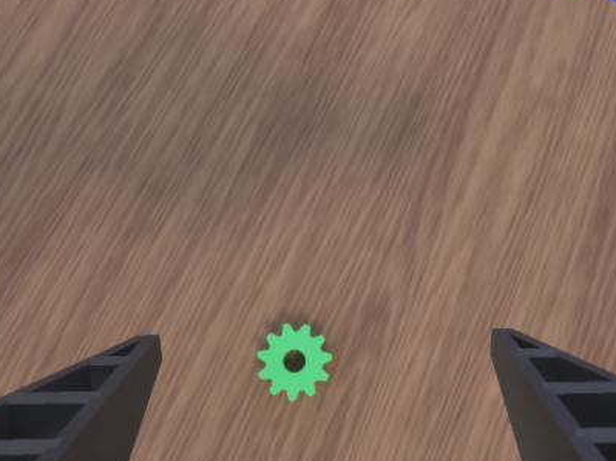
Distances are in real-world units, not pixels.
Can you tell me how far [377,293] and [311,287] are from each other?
0.026m

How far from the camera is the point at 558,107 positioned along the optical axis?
263mm

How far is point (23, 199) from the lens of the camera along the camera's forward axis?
0.819ft

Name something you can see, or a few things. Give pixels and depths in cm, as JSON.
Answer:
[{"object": "gear", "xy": [278, 367], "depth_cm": 23.1}]

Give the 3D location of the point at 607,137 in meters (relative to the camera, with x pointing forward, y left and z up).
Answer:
(0.261, -0.132, 0.041)

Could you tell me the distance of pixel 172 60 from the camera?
26.3 centimetres

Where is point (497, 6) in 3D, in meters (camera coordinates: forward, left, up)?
(0.272, -0.088, 0.104)

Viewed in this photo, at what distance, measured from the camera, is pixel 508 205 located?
0.832ft

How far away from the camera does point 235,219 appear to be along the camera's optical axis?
0.820 ft

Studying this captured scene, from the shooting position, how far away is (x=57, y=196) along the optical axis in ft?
0.821

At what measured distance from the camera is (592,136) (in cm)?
26.1

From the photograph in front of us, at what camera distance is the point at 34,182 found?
0.251 metres
